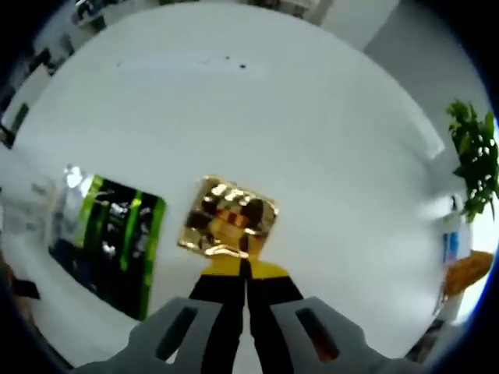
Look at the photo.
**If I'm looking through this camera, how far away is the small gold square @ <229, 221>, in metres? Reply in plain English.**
The camera sees the small gold square @ <229, 221> at a depth of 0.133 metres.

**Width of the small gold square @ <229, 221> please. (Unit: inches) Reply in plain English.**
The width across the small gold square @ <229, 221> works out to 2.6 inches.

